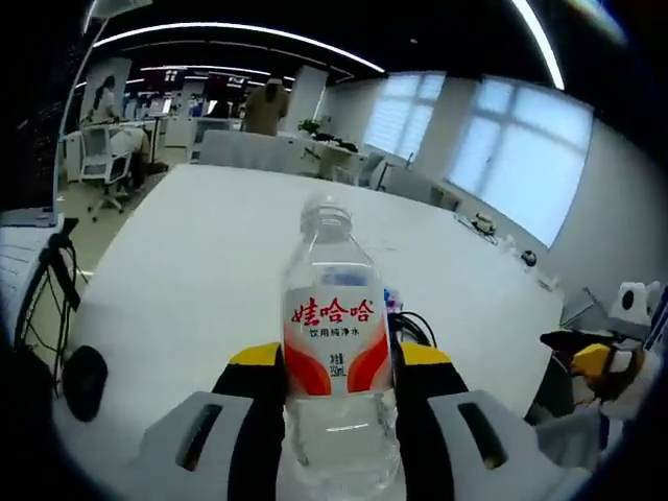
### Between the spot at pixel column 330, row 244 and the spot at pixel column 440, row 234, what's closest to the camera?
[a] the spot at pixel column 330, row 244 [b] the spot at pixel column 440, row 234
a

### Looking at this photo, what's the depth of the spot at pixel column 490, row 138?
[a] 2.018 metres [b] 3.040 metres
a

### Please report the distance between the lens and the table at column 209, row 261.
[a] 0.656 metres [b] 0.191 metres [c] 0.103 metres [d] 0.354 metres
d

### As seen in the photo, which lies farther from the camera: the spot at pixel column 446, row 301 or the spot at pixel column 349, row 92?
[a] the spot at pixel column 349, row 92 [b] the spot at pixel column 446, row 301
a

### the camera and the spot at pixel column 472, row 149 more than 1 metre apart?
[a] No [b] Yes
b

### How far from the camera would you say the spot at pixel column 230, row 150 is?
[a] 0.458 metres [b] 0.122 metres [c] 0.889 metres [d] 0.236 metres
c

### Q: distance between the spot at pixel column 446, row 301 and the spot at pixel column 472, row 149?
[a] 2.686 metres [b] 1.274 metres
a

